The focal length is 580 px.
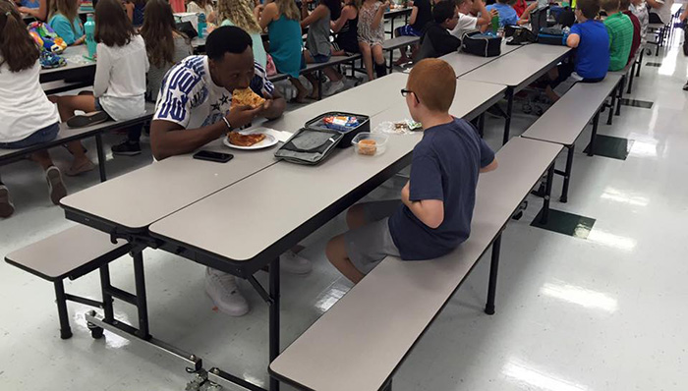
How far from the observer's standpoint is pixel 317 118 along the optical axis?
8.96 ft

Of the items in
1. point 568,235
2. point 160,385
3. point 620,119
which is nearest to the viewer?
point 160,385

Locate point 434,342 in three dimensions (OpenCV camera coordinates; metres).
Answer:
(0.39, 0.63, 2.48)

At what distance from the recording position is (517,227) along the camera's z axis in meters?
3.52

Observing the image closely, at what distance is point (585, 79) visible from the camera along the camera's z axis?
5117mm

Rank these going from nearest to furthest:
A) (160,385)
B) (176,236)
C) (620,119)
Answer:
(176,236)
(160,385)
(620,119)

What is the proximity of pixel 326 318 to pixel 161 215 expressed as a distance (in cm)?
64

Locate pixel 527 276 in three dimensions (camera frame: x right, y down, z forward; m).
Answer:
(0.95, 0.42, 3.00)

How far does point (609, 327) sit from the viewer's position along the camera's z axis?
260 centimetres

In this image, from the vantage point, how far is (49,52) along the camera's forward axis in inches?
162

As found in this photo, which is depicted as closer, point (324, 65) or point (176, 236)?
point (176, 236)

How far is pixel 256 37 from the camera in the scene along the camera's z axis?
4.66 metres

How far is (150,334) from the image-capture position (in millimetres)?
2455

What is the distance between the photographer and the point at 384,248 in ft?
7.36

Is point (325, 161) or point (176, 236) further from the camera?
point (325, 161)

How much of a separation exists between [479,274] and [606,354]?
74cm

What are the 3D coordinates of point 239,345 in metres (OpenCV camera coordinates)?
(-0.44, 0.63, 2.43)

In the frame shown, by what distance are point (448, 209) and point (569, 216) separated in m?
1.89

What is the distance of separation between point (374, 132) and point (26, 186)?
2.57 meters

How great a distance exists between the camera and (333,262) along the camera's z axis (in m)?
2.54

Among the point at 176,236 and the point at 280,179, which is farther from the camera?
the point at 280,179

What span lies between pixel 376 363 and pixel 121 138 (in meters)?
3.88

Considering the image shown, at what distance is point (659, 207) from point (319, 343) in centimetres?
301
